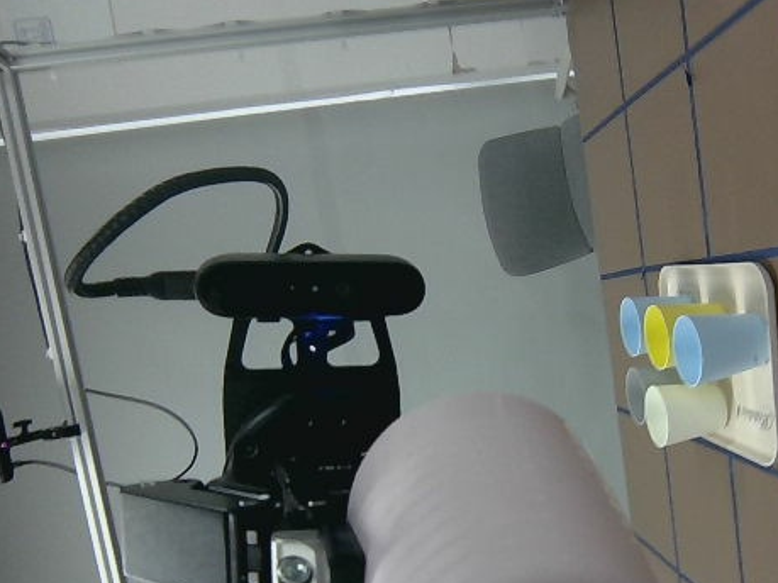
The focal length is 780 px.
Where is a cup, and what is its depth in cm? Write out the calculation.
Position in the image: (719, 346)
Edge pixels: (673, 351), (768, 347)
Span in the image = √((768 - 673)² + (351 - 347)²) = 95 px
Actual span ≈ 10.0 cm
Depth = focal length · actual span / span in the image = 780 · 10.0 / 95 = 82.1 cm
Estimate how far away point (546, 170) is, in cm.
189.2
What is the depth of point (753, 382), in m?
0.875
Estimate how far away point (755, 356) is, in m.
0.826
